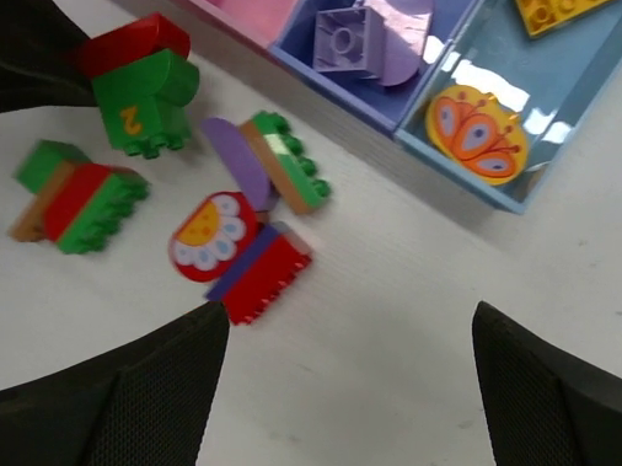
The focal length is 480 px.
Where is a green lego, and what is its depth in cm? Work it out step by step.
Pixel: (143, 95)
Opposite edges: (103, 123), (197, 90)
Span in the image = √((197 − 103)² + (123 − 90)²) = 100 px
True span ≈ 5.3 cm
Distance from the camera = focal length × true span / span in the image = 480 × 5.3 / 100 = 25.4 cm
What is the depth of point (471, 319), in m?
0.319
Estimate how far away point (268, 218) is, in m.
0.315
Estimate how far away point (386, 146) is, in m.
0.311
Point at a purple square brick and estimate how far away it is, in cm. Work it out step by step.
Pixel: (348, 33)
Opposite edges: (315, 39), (384, 44)
Span in the image = √((384 − 315)² + (44 − 39)²) = 69 px
True span ≈ 3.7 cm
Distance from the camera = focal length × true span / span in the image = 480 × 3.7 / 69 = 25.7 cm
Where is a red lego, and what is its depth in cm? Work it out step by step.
Pixel: (113, 49)
Opposite edges: (69, 57), (184, 32)
Span in the image = √((184 − 69)² + (57 − 32)²) = 118 px
True span ≈ 6.2 cm
Distance from the camera = focal length × true span / span in the image = 480 × 6.2 / 118 = 25.2 cm
